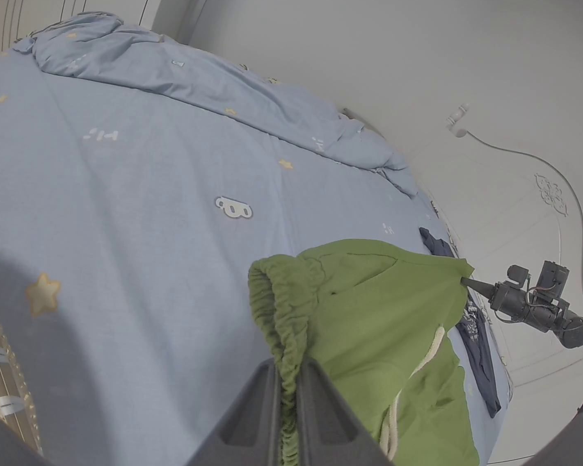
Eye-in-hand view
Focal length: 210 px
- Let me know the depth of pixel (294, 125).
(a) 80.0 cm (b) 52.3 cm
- b
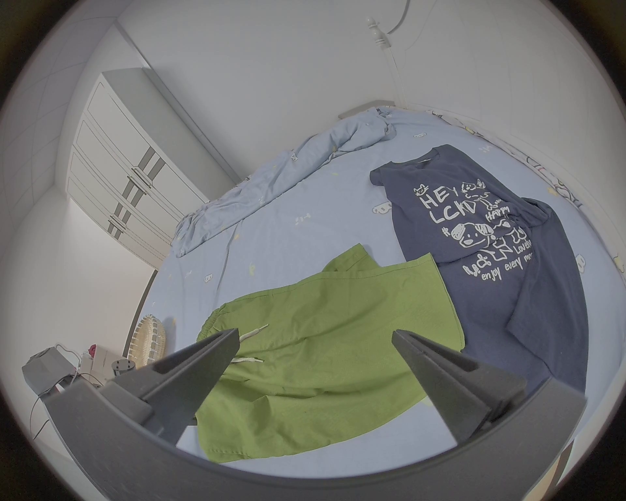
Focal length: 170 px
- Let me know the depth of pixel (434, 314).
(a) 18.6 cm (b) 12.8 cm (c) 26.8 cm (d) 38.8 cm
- a
